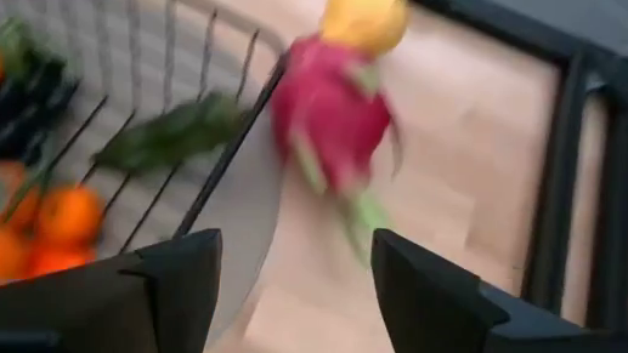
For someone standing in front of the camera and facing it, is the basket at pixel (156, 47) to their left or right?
right

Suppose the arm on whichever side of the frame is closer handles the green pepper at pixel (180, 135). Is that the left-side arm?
yes

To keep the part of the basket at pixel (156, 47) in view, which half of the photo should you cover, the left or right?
right

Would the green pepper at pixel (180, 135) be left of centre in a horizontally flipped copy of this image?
no

